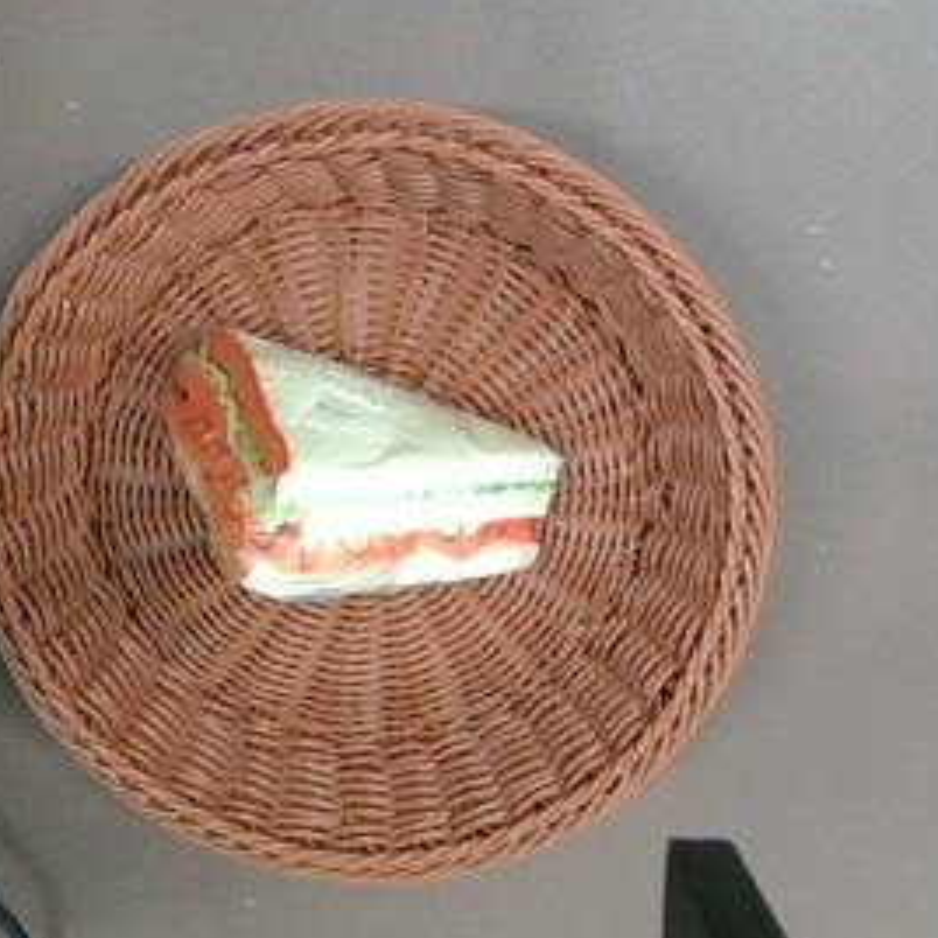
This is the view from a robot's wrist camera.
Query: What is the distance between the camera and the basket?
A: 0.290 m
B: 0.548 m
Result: B
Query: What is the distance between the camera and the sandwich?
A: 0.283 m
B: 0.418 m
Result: B
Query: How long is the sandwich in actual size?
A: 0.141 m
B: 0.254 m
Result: A
